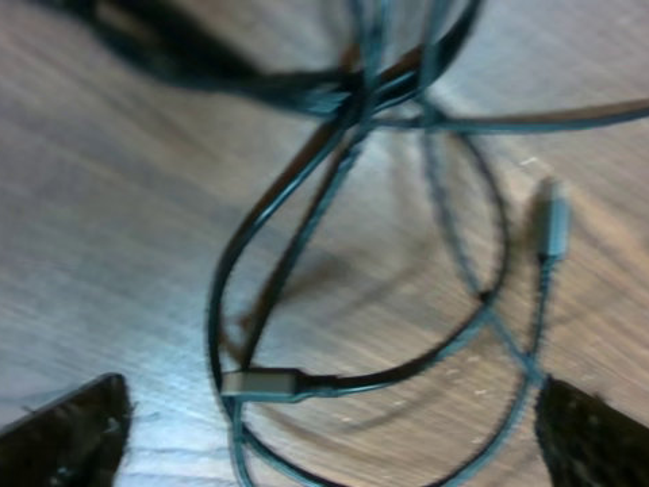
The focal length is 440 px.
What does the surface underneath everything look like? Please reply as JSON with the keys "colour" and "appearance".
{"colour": "greyish brown", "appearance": "wood-like, with streaky grain"}
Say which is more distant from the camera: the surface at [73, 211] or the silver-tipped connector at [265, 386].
My answer is the silver-tipped connector at [265, 386].
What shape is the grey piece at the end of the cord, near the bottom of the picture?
A slim rectangular block
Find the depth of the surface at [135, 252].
That's 16 cm.
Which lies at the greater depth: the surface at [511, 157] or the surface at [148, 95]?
It's the surface at [511, 157].
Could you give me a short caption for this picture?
Tangled dark cables between gripper fingers
